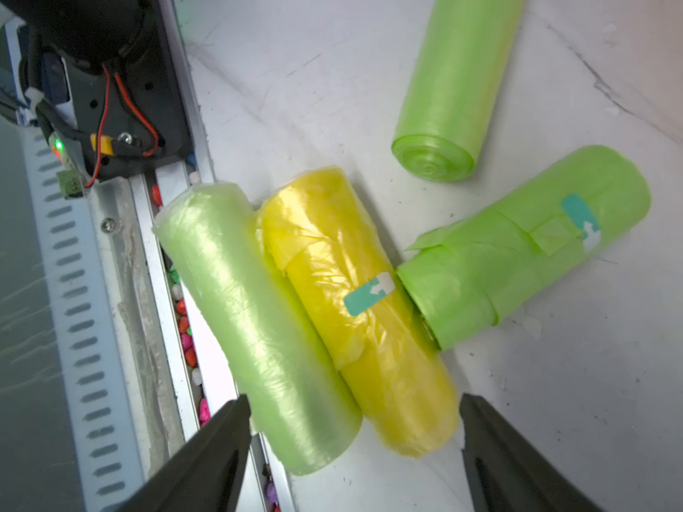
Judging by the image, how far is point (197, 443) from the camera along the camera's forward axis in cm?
7.7

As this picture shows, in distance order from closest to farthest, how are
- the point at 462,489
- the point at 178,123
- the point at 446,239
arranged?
1. the point at 446,239
2. the point at 462,489
3. the point at 178,123

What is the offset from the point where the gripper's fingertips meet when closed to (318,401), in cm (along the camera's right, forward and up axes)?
(-1.5, 4.2, -1.5)

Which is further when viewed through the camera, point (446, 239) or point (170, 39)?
point (170, 39)

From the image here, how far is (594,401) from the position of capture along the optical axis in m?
0.171

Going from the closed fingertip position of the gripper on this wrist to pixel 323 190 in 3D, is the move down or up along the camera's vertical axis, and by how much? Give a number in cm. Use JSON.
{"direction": "up", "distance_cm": 8.0}

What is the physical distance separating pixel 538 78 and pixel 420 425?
217 mm

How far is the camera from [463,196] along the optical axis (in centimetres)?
18.6

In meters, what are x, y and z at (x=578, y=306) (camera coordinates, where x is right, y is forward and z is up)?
(0.149, 0.175, -0.030)

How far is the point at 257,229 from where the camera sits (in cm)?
14.7

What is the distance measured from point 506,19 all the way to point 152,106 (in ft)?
0.732

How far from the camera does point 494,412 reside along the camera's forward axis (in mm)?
81

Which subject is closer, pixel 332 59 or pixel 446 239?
pixel 446 239

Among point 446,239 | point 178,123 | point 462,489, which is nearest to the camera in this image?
point 446,239

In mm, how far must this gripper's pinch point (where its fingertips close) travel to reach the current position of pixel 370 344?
41

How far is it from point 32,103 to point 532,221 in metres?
0.325

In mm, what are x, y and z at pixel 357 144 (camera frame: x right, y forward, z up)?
(11, 194, 71)

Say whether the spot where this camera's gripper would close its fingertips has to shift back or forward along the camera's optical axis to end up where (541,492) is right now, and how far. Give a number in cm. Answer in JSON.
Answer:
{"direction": "back", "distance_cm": 3.7}

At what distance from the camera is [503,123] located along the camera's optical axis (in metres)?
0.188

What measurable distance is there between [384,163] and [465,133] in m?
0.059

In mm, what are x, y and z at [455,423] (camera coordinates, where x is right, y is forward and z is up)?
(56, 140, -76)

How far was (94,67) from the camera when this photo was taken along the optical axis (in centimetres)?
19.7

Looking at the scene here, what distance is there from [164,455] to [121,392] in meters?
0.047

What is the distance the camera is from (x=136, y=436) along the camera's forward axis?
18.9 cm

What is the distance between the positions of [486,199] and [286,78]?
158mm

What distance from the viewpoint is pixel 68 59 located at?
199mm

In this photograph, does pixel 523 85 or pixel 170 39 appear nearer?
pixel 523 85
